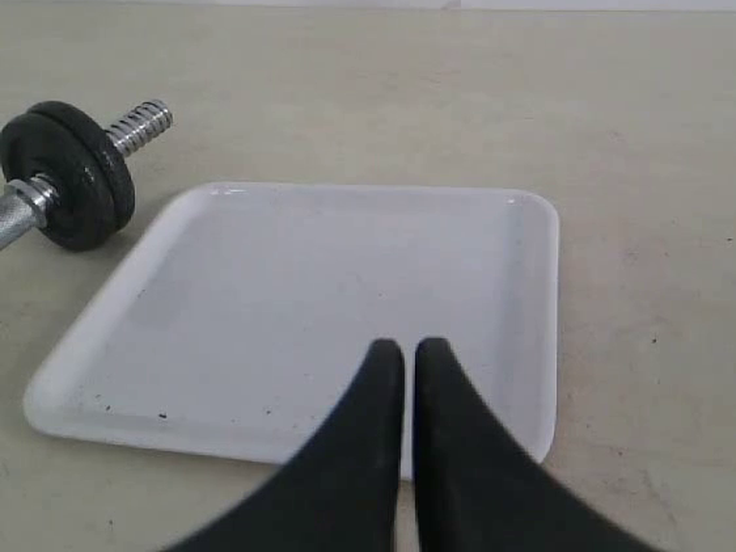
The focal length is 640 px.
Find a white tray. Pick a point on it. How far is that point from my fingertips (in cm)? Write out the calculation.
Where the fingertips would meet: at (414, 382), depth ~ 12.0 cm
White tray: at (228, 332), depth ~ 35.6 cm
Ahead = object depth - fingertip depth = 35.6 - 12.0 = 23.6 cm
Right of the fingertips ~ -10.3 cm
Down from the fingertips ~ 3.5 cm
Straight-line distance = sqrt(ahead**2 + right**2 + down**2) = sqrt(23.6**2 + (-10.3)**2 + 3.5**2) = 26.0 cm
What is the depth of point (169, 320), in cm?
36.8
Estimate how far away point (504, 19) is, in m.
0.645
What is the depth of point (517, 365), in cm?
31.6
